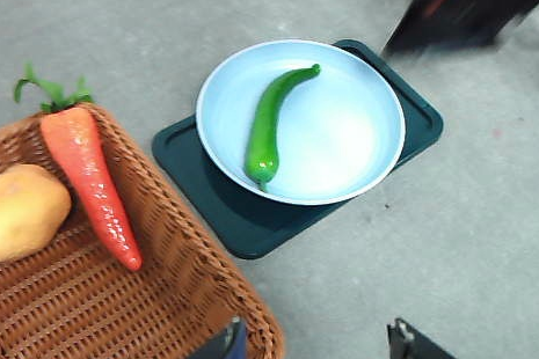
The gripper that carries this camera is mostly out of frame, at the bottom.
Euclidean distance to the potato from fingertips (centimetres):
35.3
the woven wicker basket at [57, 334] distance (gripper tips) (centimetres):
35.1
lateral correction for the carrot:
left
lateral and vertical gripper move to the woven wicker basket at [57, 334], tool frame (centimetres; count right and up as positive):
(-20.2, -14.5)
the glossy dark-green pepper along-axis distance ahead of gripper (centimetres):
37.3
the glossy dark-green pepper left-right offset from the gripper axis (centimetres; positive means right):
-5.4
